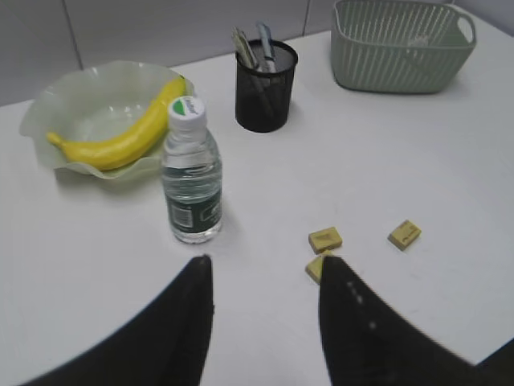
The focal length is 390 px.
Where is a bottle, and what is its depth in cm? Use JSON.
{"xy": [191, 161], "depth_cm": 34.6}
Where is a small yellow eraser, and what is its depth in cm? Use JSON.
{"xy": [407, 232], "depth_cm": 44.5}
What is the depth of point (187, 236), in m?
0.418
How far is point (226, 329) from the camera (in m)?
0.375
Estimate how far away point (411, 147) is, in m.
0.556
